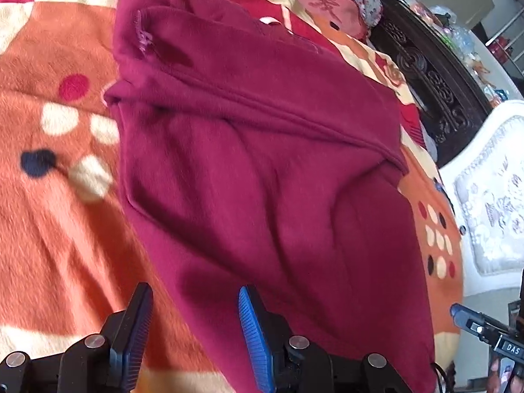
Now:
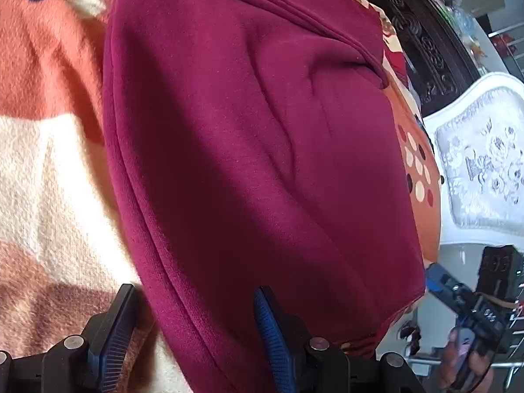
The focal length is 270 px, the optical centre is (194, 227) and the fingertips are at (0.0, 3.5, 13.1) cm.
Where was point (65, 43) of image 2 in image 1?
[79, 244]
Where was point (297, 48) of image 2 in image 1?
[318, 182]
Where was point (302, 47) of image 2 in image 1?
[323, 179]
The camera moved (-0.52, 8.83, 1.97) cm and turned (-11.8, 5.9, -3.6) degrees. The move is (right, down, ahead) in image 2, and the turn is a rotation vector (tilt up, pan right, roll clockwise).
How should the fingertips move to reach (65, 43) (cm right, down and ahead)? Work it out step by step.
Match in image 1: (79, 244)
Lens distortion: too large to triangulate
Estimated depth ≈ 12.3 cm
Right of the camera ≈ -7.9 cm
Down from the camera ≈ -11.4 cm
Offset = (right, down, depth) - fingertips = (-7.9, -11.4, 12.3) - (0.0, 3.5, 13.1) = (-7.9, -14.9, -0.8) cm
If I closed now, would that point be between the fingertips? no
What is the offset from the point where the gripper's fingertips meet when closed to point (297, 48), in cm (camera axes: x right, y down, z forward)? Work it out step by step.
Match in image 1: (318, 182)
Lens distortion: too large to triangulate
Estimated depth ≈ 19.1 cm
Right of the camera ≈ 9.3 cm
Down from the camera ≈ -16.2 cm
Offset = (right, down, depth) - fingertips = (9.3, -16.2, 19.1) - (0.0, 3.5, 13.1) = (9.3, -19.7, 6.0) cm
If I closed now, would that point be between the fingertips? no
